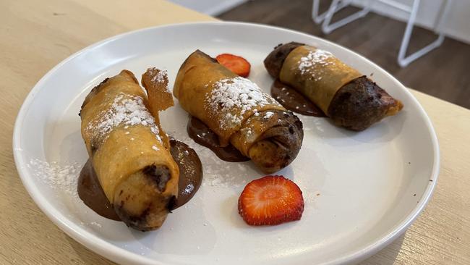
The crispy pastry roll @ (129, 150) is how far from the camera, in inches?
Approximately 13.3 inches.
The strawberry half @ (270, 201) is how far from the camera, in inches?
Approximately 13.7 inches.
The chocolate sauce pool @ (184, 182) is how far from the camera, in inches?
Approximately 14.2 inches.
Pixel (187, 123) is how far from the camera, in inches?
Approximately 16.2 inches.
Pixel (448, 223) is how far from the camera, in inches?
Approximately 14.0 inches.
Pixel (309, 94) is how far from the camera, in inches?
Approximately 16.9 inches.
